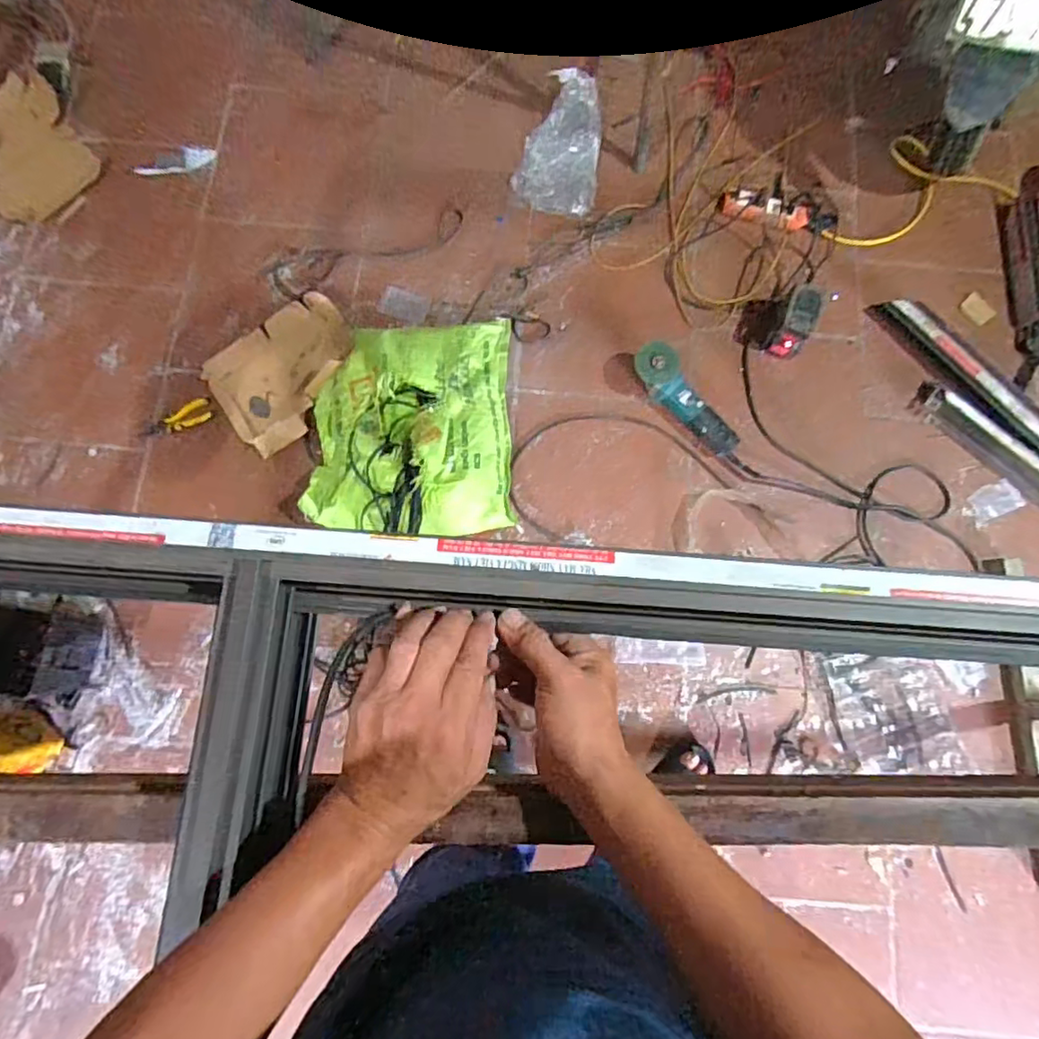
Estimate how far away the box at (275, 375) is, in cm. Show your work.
Edges: (225, 417), (350, 330)
Real size parallel to the image plane ≈ 34.8 cm
Apparent size = √((350 − 225)² + (417 − 330)²) = 152 px
Focal length ≈ 620 px
Depth = focal length × real size ÷ apparent size = 620 × 34.8 ÷ 152 = 141.9 cm
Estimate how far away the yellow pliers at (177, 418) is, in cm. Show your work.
Edges: (144, 435), (212, 402)
Real size parallel to the image plane ≈ 17.1 cm
Apparent size = √((212 − 144)² + (435 − 402)²) = 76 px
Depth = focal length × real size ÷ apparent size = 620 × 17.1 ÷ 76 = 139.5 cm
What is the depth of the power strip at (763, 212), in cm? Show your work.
Edges: (718, 200), (809, 220)
Real size parallel to the image plane ≈ 22.5 cm
Apparent size = √((809 − 718)² + (220 − 200)²) = 93 px
Depth = focal length × real size ÷ apparent size = 620 × 22.5 ÷ 93 = 150.0 cm
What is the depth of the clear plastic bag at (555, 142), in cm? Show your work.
Edges: (570, 67), (549, 214)
Real size parallel to the image plane ≈ 36.9 cm
Apparent size = √((570 − 549)² + (214 − 67)²) = 148 px
Depth = focal length × real size ÷ apparent size = 620 × 36.9 ÷ 148 = 154.6 cm
